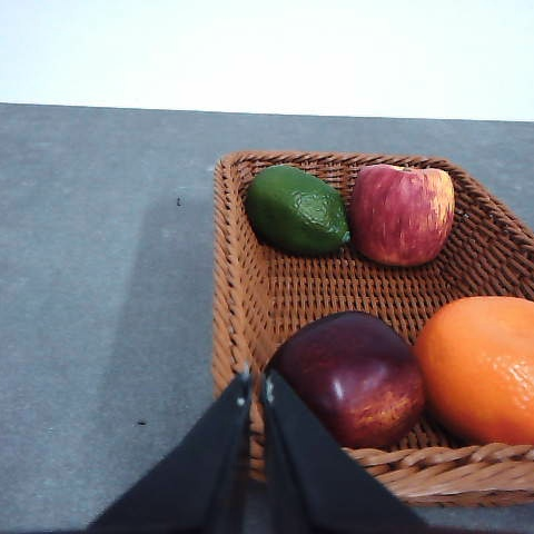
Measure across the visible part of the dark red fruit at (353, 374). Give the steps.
Real size ~ 5.9 cm
Edges: (305, 326), (410, 429)
Apparent size = sqrt((410 - 305)**2 + (429 - 326)**2) = 147 px
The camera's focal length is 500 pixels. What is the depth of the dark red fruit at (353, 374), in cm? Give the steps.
Distance = focal length * real size / apparent size = 500 * 5.9 / 147 = 20.1 cm
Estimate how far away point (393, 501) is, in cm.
7.5
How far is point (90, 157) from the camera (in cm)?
53.0
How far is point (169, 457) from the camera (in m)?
0.087
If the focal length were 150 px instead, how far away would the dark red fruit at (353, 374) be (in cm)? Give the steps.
Distance = focal length * real size / apparent size = 150 * 5.9 / 147 = 6.0 cm
